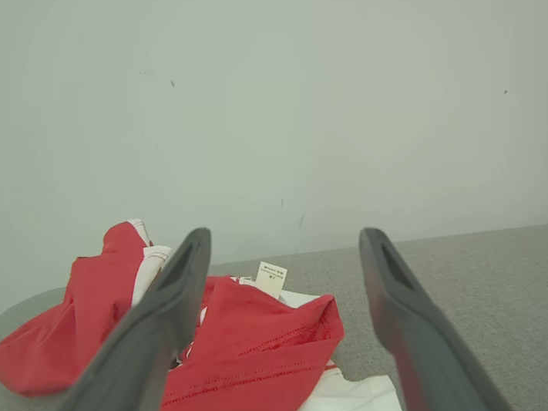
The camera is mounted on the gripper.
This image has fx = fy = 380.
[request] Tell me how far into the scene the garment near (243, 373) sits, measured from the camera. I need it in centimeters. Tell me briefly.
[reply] Measured from the camera, the garment near (243, 373) is 23.0 cm away.
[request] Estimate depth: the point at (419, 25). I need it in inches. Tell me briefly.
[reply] The estimated depth of the point at (419, 25) from the camera is 22.9 in.
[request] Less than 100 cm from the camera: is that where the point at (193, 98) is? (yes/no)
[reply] yes
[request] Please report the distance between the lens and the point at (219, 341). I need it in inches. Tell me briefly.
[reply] The z-distance from the camera to the point at (219, 341) is 9.7 in.
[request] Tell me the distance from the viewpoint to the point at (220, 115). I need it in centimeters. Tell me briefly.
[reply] The camera sees the point at (220, 115) at a depth of 57.7 cm.
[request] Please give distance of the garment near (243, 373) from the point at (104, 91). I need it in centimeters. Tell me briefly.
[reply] The distance of the garment near (243, 373) from the point at (104, 91) is about 46.6 cm.
